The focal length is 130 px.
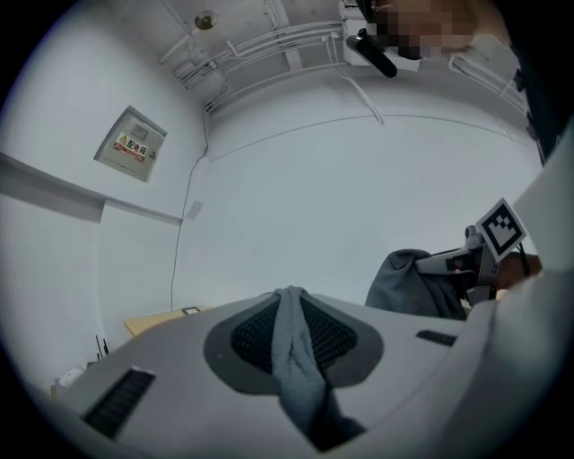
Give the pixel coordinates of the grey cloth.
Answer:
(296,358)

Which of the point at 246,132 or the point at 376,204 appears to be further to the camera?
the point at 246,132

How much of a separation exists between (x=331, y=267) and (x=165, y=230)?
1.236m

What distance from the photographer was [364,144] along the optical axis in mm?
775

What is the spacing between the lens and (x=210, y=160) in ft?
3.889

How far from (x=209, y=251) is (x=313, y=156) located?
3.499ft

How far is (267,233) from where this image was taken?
87.2 centimetres

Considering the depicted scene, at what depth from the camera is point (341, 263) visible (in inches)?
28.23

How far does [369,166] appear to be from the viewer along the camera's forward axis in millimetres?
746

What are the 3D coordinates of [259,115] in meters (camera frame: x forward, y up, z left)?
(1.106, 1.148, 0.285)

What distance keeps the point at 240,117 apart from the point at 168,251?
1.497 meters

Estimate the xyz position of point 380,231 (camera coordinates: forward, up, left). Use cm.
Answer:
(67.8, -1.4, -52.3)

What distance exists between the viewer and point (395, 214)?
0.662m

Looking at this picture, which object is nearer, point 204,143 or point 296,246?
point 296,246

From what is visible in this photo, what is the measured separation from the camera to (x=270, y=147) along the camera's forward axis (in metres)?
0.987

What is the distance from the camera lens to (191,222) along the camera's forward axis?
3.596 feet

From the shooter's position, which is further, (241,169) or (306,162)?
(241,169)

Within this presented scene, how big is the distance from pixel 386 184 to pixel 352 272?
1.882ft
